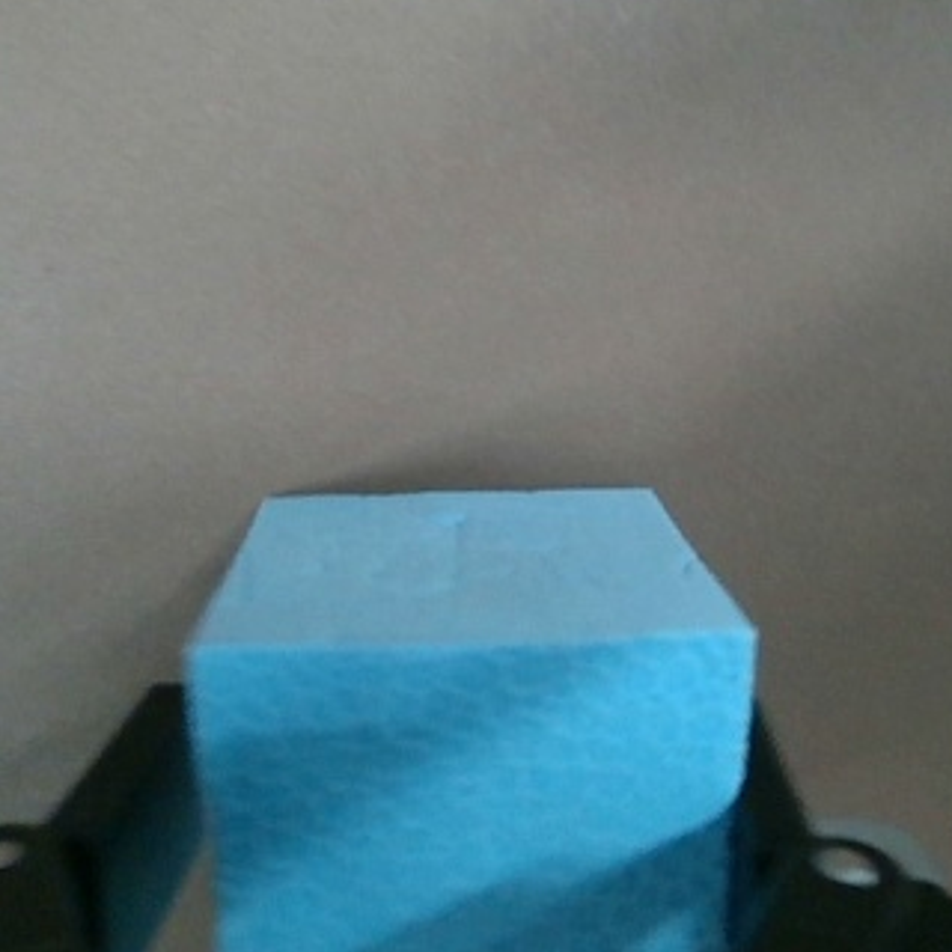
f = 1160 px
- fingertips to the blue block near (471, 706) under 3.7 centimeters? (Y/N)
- N
